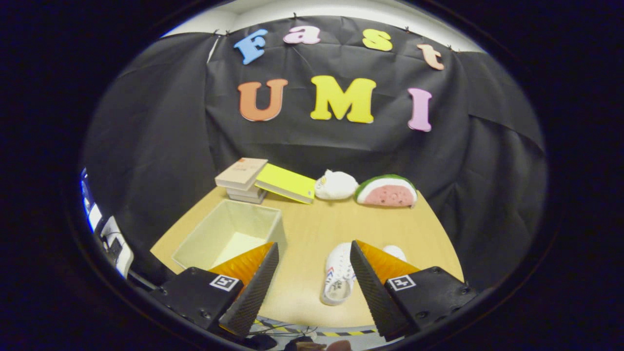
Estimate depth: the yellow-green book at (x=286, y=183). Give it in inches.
Estimated at 26.5 in.
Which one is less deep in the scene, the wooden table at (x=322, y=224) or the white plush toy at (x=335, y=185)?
I'd say the wooden table.
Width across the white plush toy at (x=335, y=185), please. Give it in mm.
Somewhere near 184 mm.
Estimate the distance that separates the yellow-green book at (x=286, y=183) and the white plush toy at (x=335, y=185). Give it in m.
Close to 0.209 m.
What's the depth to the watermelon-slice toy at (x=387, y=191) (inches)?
Approximately 24.4 in.
